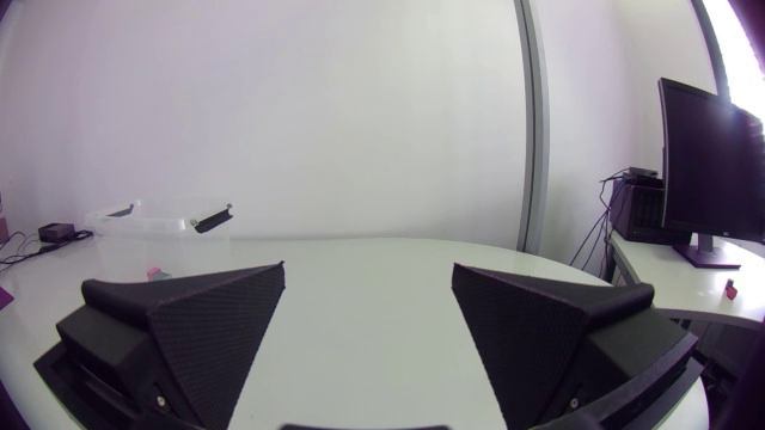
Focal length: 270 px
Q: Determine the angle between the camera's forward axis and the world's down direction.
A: 76 deg
